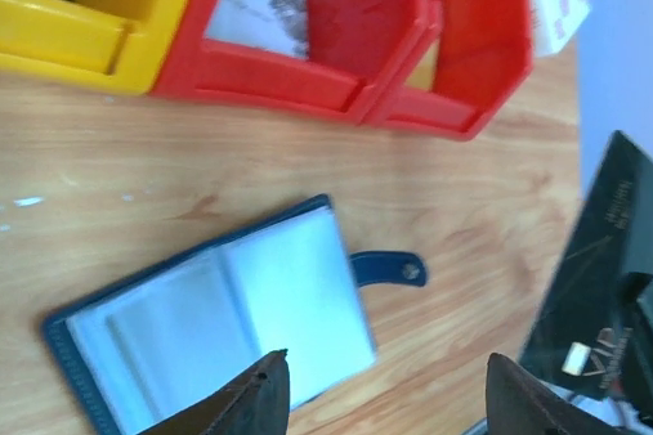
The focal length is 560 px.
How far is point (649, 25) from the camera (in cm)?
61.6
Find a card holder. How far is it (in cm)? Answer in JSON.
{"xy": [155, 339], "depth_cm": 23.7}
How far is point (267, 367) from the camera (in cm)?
13.0
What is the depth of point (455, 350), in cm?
45.1
